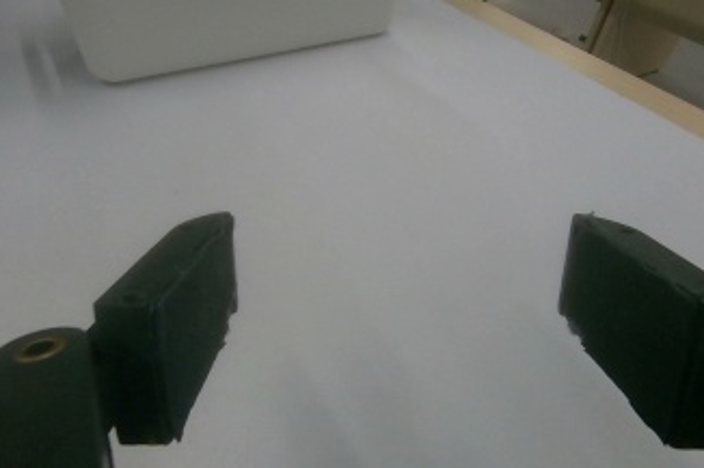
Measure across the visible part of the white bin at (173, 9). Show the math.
True size ≈ 25.2 cm
Opposite edges: (68, 16), (389, 16)
Size in pixels = 389 - 68 = 321 px
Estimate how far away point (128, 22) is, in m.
0.31
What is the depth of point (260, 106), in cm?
33.3
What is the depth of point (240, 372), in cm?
18.9
